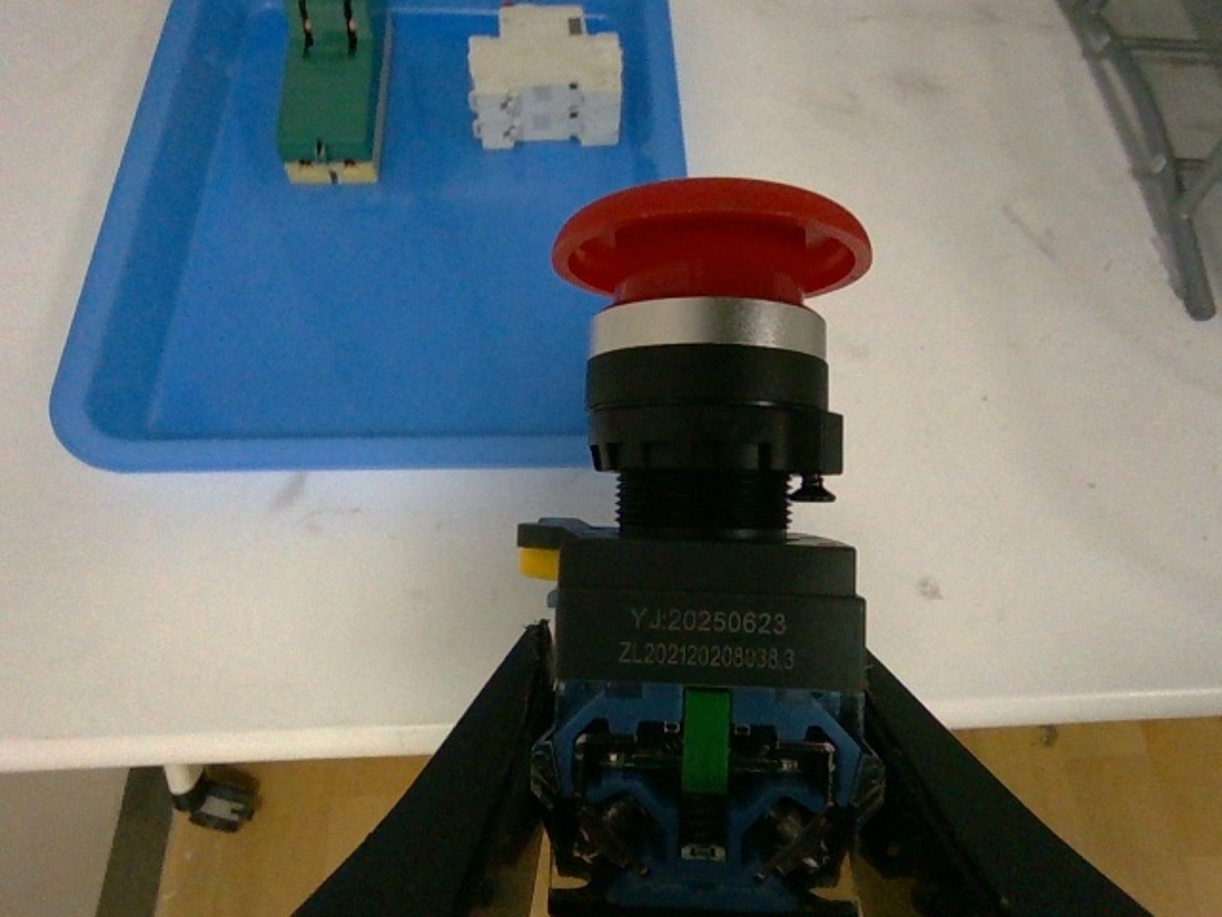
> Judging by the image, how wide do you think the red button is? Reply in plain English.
To grasp the red button, the gripper must open about 1.1 cm.
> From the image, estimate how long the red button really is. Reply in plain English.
Taking its longest dimension, the red button measures about 3.2 cm.
